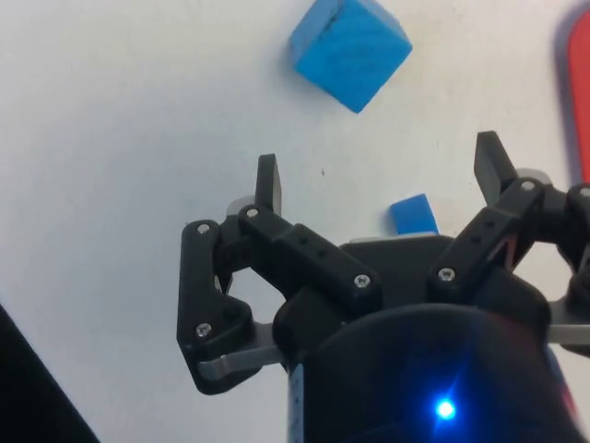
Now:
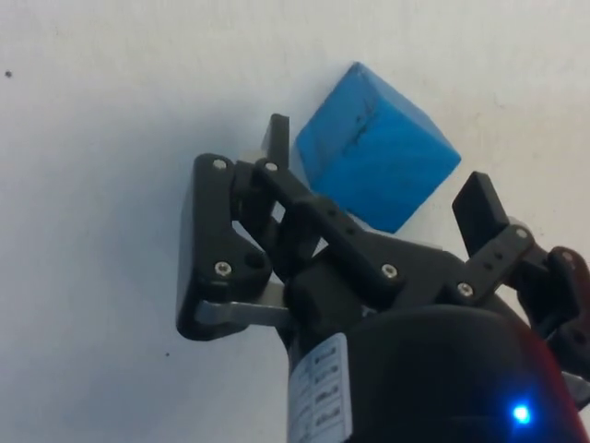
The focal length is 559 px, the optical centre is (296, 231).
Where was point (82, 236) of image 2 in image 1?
[121, 113]
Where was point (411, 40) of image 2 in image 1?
out of view
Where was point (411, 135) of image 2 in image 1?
[372, 24]
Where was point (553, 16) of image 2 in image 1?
out of view
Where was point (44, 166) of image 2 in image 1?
[93, 52]
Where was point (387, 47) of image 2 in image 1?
out of view
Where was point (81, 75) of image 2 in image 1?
out of view
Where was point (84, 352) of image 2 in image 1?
[121, 214]
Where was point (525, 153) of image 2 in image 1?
[480, 57]
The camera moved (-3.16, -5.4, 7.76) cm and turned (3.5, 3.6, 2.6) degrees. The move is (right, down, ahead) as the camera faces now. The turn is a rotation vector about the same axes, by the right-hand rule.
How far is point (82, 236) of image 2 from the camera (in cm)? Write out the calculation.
In image 1: (121, 113)
Lens distortion: small
Corrected for the turn = (121, 113) rotated by (-3.5, -3.6, -2.6) degrees = (79, 155)
Shift in y = 155 − 236 = -81 px
Pixels from centre = 155 − 231 = -76 px
Depth = (focal length × move down − pixels from centre × move ahead) ÷ shift = (559 × (-5.4) − (-76) × 7.76) ÷ (-81) = (-3018.6 − (-589.76)) ÷ (-81) = -2428.84 ÷ (-81) = 30.0 cm
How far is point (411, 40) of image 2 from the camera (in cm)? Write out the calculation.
In image 1: out of view, so can't triangulate
Depth by eye ≈ 26.9 cm
